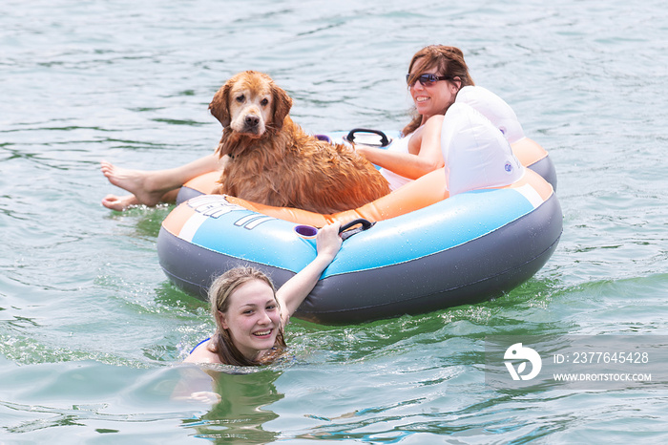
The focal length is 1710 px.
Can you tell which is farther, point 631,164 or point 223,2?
point 223,2

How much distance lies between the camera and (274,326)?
8703 millimetres

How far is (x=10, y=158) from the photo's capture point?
18578 millimetres

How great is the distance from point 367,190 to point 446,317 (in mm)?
1813

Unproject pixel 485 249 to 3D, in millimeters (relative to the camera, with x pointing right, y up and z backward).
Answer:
(880, -158, -9945)

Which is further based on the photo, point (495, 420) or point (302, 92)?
point (302, 92)

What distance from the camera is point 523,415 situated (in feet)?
25.2

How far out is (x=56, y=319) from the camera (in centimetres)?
1076

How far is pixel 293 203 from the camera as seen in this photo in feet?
37.7

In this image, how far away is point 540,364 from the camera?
884 cm

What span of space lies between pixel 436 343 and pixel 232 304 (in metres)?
1.40

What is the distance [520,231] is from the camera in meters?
10.2

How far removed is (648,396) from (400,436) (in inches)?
52.3

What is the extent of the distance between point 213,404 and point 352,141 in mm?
5159

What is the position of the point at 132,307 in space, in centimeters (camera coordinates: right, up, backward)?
(-131, -55, -1112)

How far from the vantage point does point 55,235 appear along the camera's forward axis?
46.6ft

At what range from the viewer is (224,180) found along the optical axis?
11937 millimetres

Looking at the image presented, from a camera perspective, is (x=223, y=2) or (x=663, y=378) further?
(x=223, y=2)

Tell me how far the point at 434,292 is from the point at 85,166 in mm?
9056

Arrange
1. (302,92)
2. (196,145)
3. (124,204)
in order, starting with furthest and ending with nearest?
(302,92), (196,145), (124,204)

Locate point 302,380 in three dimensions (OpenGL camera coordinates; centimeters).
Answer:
(-16, -81, -873)

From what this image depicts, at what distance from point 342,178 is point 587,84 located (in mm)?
11579

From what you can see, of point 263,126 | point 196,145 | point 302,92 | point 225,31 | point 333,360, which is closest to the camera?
point 333,360
